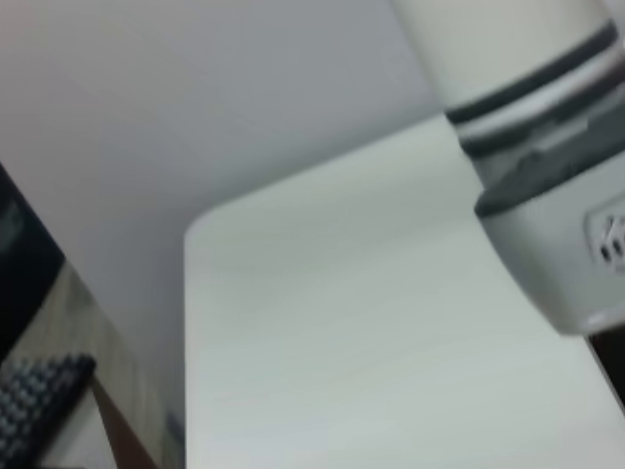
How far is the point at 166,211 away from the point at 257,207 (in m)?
0.11

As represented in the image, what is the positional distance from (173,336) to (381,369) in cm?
38.0

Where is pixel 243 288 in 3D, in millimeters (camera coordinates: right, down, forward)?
(-46, 36, 720)

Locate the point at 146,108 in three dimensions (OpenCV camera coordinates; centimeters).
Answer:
(-12.2, -9.2, 81.7)

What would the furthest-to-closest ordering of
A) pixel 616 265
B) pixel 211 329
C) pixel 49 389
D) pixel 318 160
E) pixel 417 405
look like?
pixel 49 389
pixel 318 160
pixel 211 329
pixel 417 405
pixel 616 265

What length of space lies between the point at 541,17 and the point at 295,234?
0.44m

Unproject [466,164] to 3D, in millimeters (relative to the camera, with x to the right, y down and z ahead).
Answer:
(102, -46, 725)

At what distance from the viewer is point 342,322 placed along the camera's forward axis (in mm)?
650

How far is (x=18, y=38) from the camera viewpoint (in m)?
0.78

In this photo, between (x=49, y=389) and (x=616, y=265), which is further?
(x=49, y=389)

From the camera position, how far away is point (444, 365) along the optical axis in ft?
1.92

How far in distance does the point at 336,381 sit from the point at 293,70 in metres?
0.28

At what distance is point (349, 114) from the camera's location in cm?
82.8

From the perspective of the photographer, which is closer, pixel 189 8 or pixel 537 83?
pixel 537 83

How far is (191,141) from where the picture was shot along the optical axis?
2.739ft

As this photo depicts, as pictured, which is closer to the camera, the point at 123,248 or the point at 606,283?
the point at 606,283

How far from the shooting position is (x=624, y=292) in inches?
11.70

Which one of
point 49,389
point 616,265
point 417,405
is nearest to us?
point 616,265

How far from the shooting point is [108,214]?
86.9cm

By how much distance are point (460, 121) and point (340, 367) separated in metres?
0.31

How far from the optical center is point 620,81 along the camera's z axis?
316 mm

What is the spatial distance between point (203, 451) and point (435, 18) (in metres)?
0.36

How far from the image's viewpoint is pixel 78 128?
82.4 centimetres
